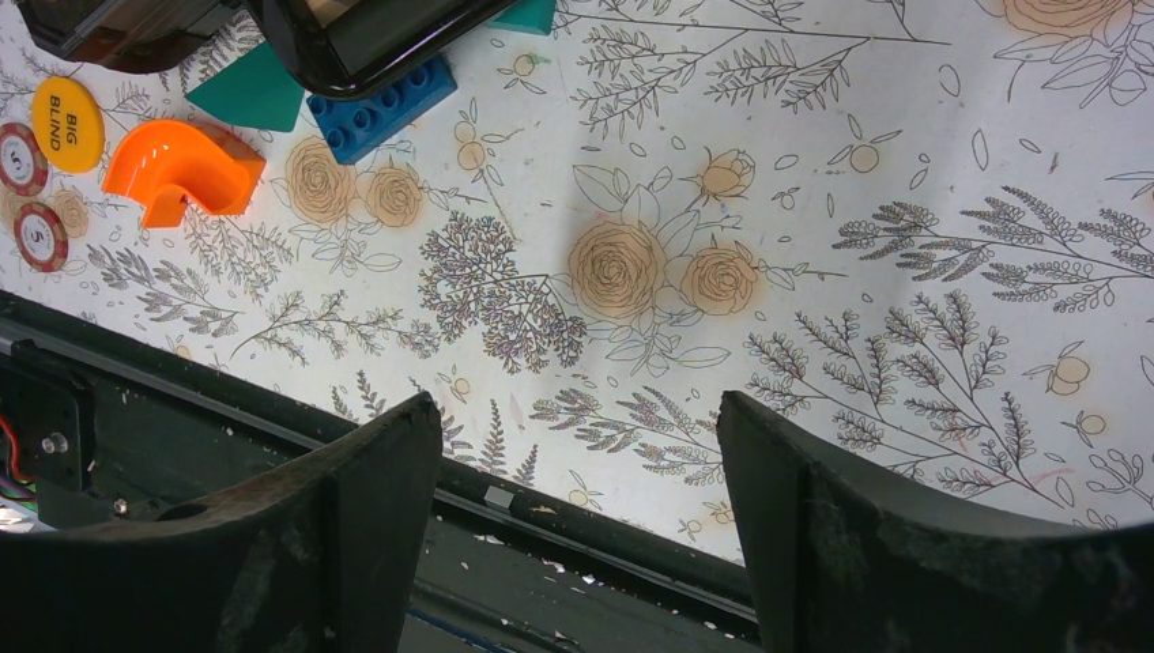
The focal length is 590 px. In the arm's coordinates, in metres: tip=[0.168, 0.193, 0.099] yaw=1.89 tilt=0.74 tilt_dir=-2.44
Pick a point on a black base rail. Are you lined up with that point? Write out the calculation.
Black base rail: at (206, 448)
Spot straight below the gripper: (658, 333)
Gap right in the image ≈ -0.257 m
Gap up in the image ≈ -0.080 m
Image right, in the arm's axes = (cos(yaw), sin(yaw)) = (cos(1.89), sin(1.89)) = (-0.314, 0.949)
Image up, in the arm's axes = (-sin(yaw), cos(yaw)) = (-0.949, -0.314)
Move = gap right × image right + gap up × image up = -0.257 × (-0.314, 0.949) + (-0.080) × (-0.949, -0.314) = (0.157, -0.219) m
Target = tip + move = (0.168, 0.193) + (0.157, -0.219) = (0.325, -0.026) m
Distance to move = √(0.157² + (-0.219)²) = 0.269 m
Lined up (within 0.02 m)? 0.269 ≥ 0.02, so no
